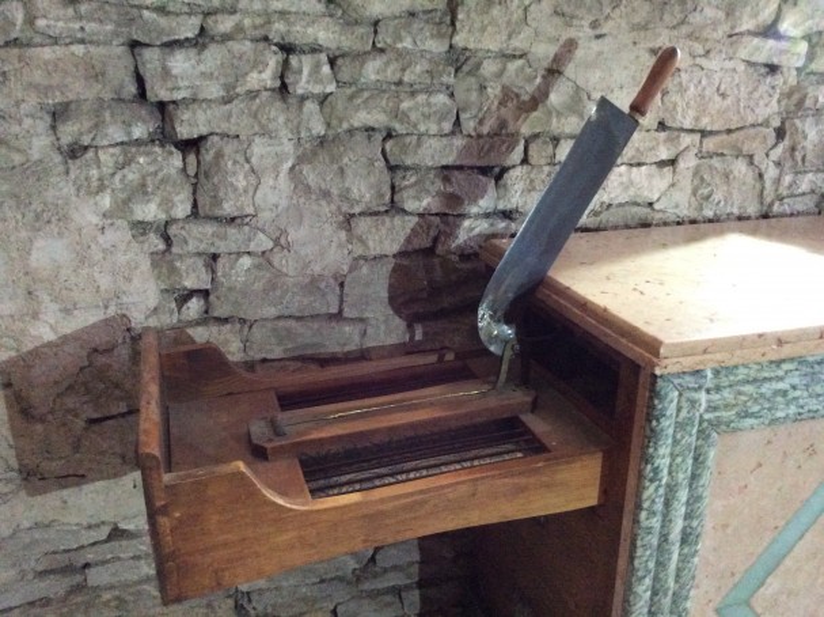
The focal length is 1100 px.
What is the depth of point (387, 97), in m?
1.52
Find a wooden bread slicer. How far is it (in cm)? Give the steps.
Pixel: (349, 451)
Opposite edges: (145, 488), (577, 415)
Apparent span = √((577 − 145)² + (488 − 415)²) = 438 px
True span ≈ 53.0 cm
Depth = focal length × true span / apparent span = 1100 × 53.0 / 438 = 133.1 cm
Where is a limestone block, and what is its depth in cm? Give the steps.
Pixel: (293, 30)
Opposite edges: (204, 22), (371, 37)
Apparent span = √((371 − 204)² + (37 − 22)²) = 168 px
True span ≈ 22.3 cm
Depth = focal length × true span / apparent span = 1100 × 22.3 / 168 = 146.0 cm
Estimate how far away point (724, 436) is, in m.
1.29
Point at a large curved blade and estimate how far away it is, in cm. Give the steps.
Pixel: (554, 220)
Opposite edges: (481, 337), (619, 109)
Apparent span = √((619 − 481)² + (337 − 109)²) = 267 px
True span ≈ 33.3 cm
Depth = focal length × true span / apparent span = 1100 × 33.3 / 267 = 137.2 cm
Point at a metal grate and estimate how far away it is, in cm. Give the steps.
Pixel: (417, 455)
Opposite edges: (306, 477), (534, 436)
Apparent span = √((534 − 306)² + (477 − 436)²) = 232 px
True span ≈ 28.6 cm
Depth = focal length × true span / apparent span = 1100 × 28.6 / 232 = 135.6 cm
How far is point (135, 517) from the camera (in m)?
1.60
